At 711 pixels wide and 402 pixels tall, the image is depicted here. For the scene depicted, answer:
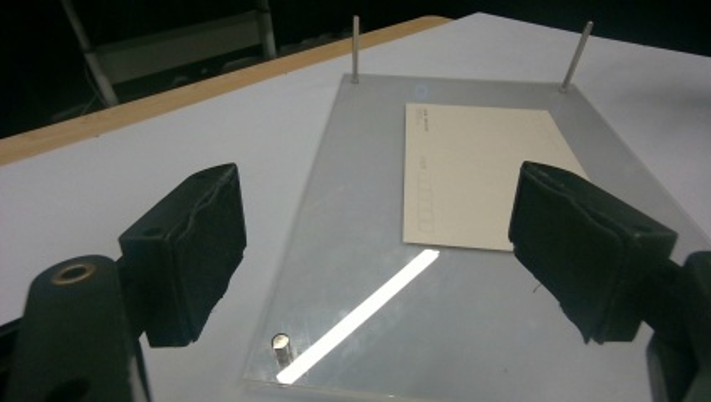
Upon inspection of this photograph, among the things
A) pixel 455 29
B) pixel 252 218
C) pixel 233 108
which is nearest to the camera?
pixel 252 218

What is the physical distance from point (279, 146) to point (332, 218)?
3.92 inches

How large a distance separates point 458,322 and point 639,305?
113mm

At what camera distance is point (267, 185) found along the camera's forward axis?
0.261 m

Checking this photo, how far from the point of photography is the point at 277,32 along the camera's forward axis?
220.0 cm

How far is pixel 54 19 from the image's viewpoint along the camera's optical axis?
4.627 ft

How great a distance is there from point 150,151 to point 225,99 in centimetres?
10.3

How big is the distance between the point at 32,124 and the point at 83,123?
4.508 feet

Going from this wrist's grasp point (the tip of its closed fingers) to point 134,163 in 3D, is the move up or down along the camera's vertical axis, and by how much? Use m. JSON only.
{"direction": "up", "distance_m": 0.025}

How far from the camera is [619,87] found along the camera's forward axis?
38.9 cm

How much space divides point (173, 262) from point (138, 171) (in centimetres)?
24.6

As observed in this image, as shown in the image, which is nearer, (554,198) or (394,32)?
(554,198)

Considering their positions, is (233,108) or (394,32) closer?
(233,108)

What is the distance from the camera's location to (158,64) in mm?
1542

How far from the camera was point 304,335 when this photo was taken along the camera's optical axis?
0.563 ft

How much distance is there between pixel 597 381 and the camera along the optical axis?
0.155m

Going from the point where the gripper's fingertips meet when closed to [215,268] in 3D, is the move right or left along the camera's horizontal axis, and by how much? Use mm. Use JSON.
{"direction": "left", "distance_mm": 37}

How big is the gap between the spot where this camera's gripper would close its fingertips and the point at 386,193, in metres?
0.147

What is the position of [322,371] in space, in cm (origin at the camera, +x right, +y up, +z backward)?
(-1.4, -7.4, -15.9)

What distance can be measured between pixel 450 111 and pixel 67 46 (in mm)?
1791

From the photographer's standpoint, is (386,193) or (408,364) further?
(386,193)

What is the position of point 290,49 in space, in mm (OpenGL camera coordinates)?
(-414, 972, -2320)

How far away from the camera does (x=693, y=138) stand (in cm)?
30.8

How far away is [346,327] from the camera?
0.573ft

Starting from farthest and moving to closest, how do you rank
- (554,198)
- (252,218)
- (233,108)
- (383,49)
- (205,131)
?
(383,49), (233,108), (205,131), (252,218), (554,198)

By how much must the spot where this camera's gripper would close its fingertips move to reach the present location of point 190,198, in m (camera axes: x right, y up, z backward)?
(-0.042, -0.004, 0.027)

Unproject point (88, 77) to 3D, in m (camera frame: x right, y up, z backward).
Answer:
(-1.119, 0.517, -1.508)
